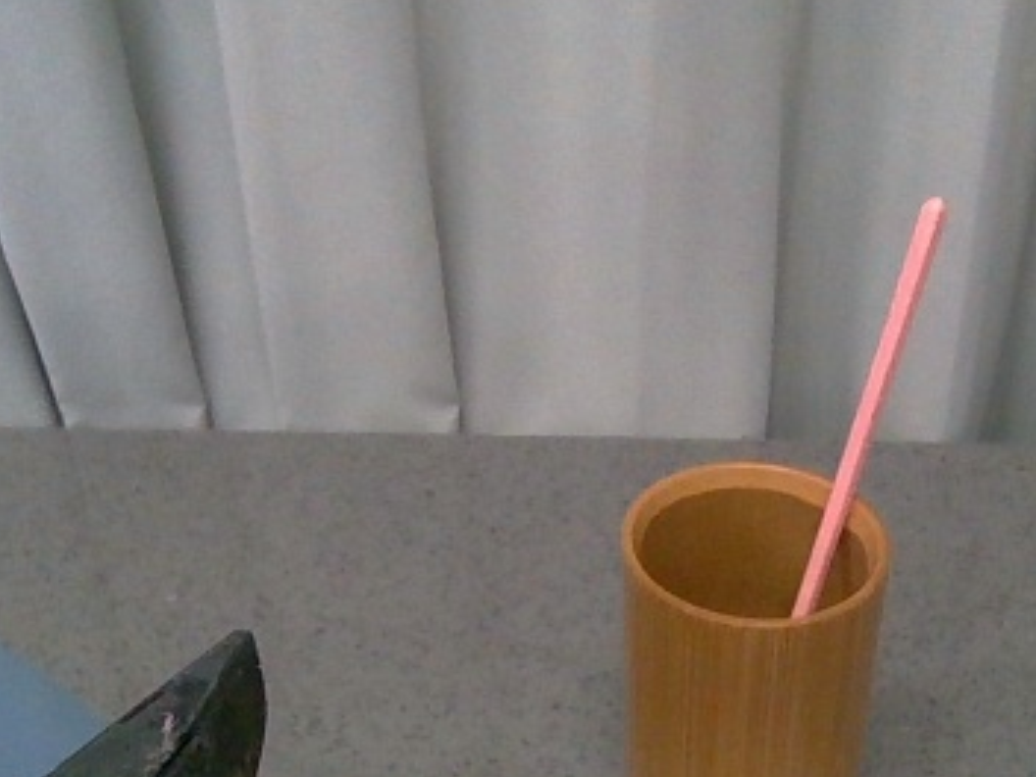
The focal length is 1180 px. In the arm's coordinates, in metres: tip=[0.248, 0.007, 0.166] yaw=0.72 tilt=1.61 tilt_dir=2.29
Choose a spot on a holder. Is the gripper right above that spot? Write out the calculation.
Holder: at (754, 699)
Where the gripper would land: below the image
Offset right in the image ≈ 0.025 m
Offset up in the image ≈ 0.186 m
Image right, in the arm's axes = (cos(yaw), sin(yaw)) = (cos(0.72), sin(0.72)) = (0.752, 0.659)
Image up, in the arm's axes = (-sin(yaw), cos(yaw)) = (-0.659, 0.752)
Move = offset right × image right + offset up × image up = 0.025 × (0.752, 0.659) + 0.186 × (-0.659, 0.752) = (-0.104, 0.156) m
Goal = tip + move = (0.248, 0.007) + (-0.104, 0.156) = (0.144, 0.163) m
Distance to move = √((-0.104)² + 0.156²) = 0.187 m
Lined up (within 0.02 m)? 0.187 ≥ 0.02, so no
